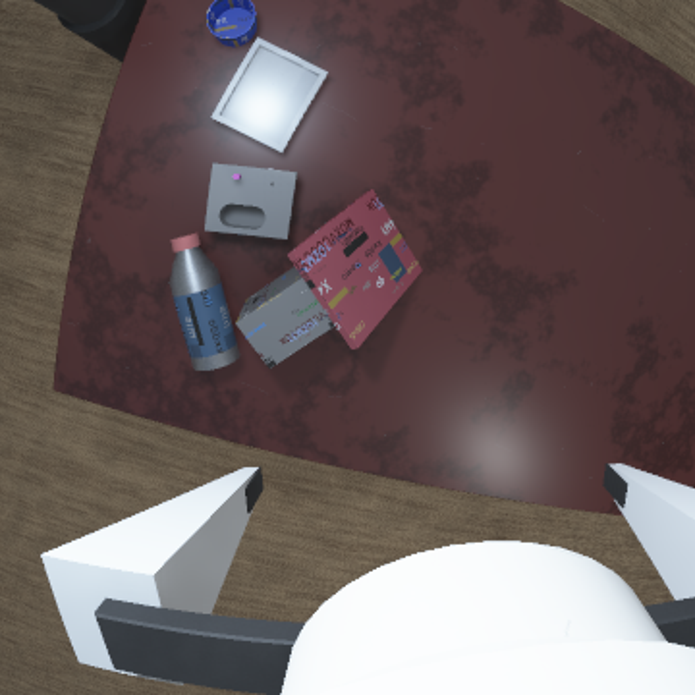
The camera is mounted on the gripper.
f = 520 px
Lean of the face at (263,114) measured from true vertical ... 90 degrees
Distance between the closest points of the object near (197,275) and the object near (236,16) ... 203 mm
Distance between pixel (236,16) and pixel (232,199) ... 208 mm
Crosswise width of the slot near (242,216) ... 24 mm
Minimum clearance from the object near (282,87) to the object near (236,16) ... 8 mm
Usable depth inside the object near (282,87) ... 14 mm
